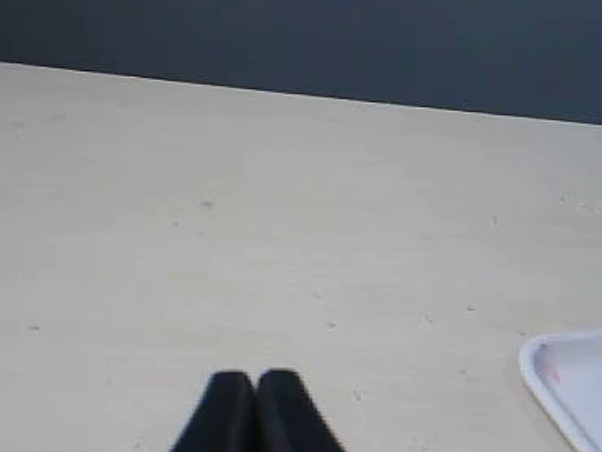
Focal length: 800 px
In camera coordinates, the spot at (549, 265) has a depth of 0.520 meters.
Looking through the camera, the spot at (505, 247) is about 0.532 meters away.
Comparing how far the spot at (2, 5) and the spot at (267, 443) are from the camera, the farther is the spot at (2, 5).
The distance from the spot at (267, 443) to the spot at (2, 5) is 0.913 meters.
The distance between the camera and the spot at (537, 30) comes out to 0.928 meters.
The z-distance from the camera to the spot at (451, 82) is 0.960 meters.
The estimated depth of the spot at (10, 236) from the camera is 0.466 meters.
